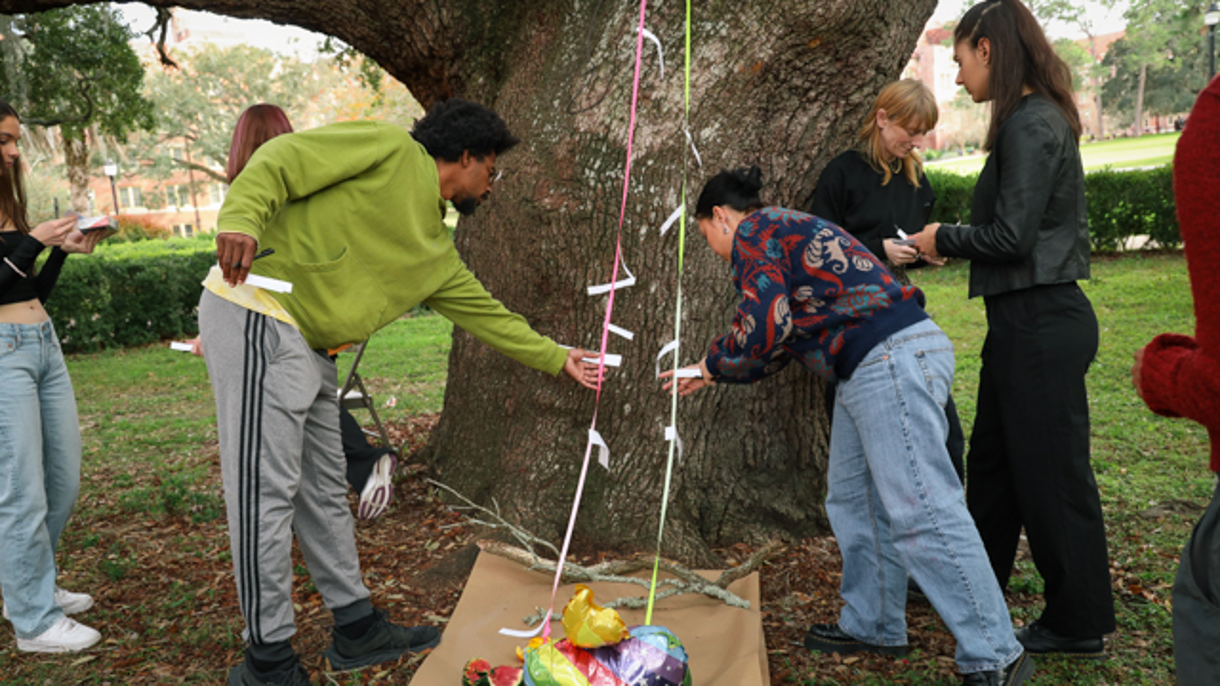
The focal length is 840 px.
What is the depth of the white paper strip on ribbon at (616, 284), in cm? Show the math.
Edges: (590, 295), (626, 262)
True span ≈ 20.1 cm
Apparent span = sqrt((626 - 590)^2 + (295 - 262)^2) = 49 px
Distance = focal length * true span / apparent span = 840 * 20.1 / 49 = 344.6 cm
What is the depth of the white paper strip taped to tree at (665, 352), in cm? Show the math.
Edges: (678, 340), (655, 374)
True span ≈ 16.7 cm
Apparent span = sqrt((678 - 655)^2 + (374 - 340)^2) = 41 px
Distance = focal length * true span / apparent span = 840 * 16.7 / 41 = 342.1 cm
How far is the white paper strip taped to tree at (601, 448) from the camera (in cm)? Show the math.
Edges: (588, 429), (609, 468)
True span ≈ 17.5 cm
Apparent span = sqrt((609 - 588)^2 + (468 - 429)^2) = 44 px
Distance = focal length * true span / apparent span = 840 * 17.5 / 44 = 334.1 cm
